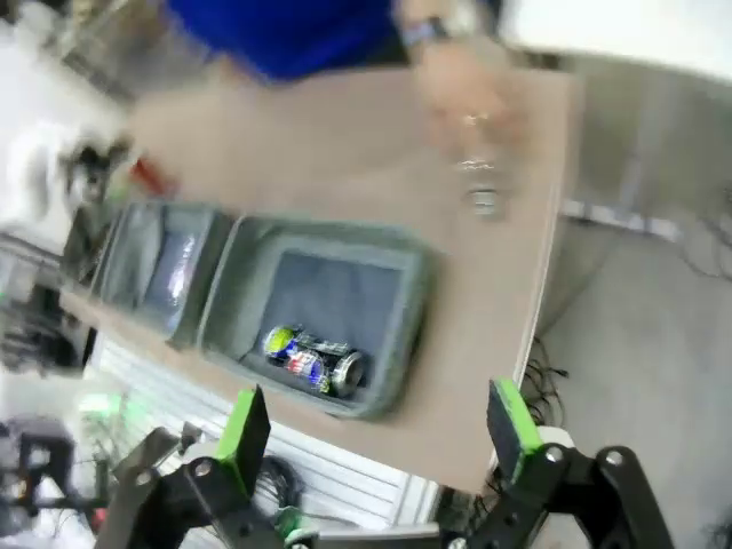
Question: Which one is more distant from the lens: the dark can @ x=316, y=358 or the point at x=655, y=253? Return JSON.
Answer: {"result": "point at x=655, y=253"}

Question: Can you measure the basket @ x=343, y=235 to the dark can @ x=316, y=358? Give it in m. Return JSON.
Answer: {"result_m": 0.169}

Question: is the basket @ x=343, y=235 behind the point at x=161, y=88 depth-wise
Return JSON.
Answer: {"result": false}

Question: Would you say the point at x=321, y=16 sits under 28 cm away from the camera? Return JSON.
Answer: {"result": false}

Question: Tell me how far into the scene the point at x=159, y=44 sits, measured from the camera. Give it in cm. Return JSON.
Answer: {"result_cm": 316.6}

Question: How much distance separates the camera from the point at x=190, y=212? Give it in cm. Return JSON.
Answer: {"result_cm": 69.6}

